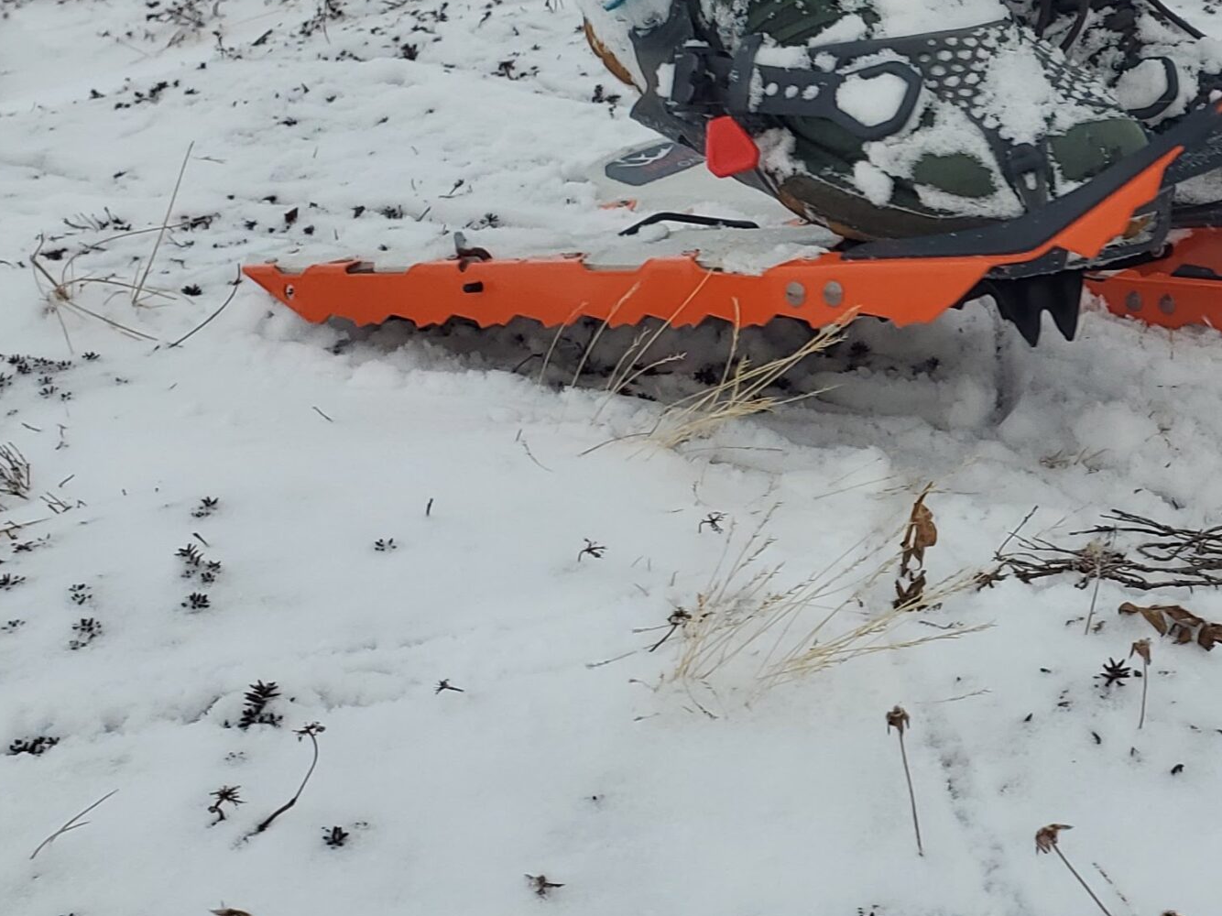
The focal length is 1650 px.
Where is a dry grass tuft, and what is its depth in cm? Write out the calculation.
Position in the image: (795, 617)
Edges: (680, 643), (976, 578)
Apparent size = sqrt((976 - 680)**2 + (643 - 578)**2) = 303 px
Real size ~ 11.8 cm
Distance = focal length * real size / apparent size = 1650 * 11.8 / 303 = 64.3 cm
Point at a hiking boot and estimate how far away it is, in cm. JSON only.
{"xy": [851, 67], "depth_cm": 77.4}
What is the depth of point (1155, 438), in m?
0.802
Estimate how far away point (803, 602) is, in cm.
65.2
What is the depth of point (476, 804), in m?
0.577
